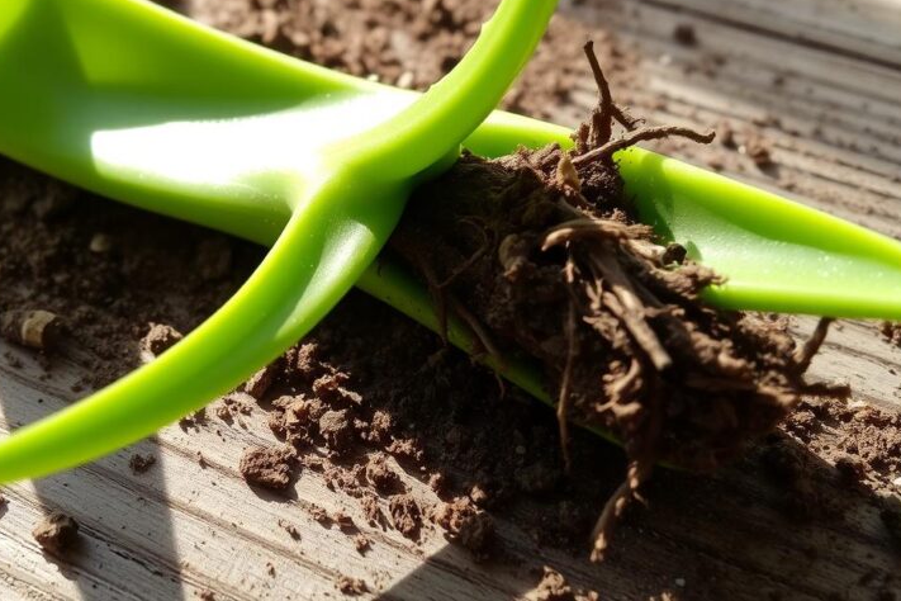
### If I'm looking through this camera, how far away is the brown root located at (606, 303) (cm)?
20.1 centimeters.

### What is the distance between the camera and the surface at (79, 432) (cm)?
It's about 18.4 centimeters away.

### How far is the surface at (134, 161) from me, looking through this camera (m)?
Roughly 0.243 meters from the viewpoint.

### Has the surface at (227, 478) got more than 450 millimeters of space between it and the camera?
no

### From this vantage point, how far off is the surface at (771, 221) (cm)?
Its depth is about 21.0 centimeters.

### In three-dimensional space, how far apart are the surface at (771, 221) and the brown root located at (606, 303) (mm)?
Looks like 26 millimeters.

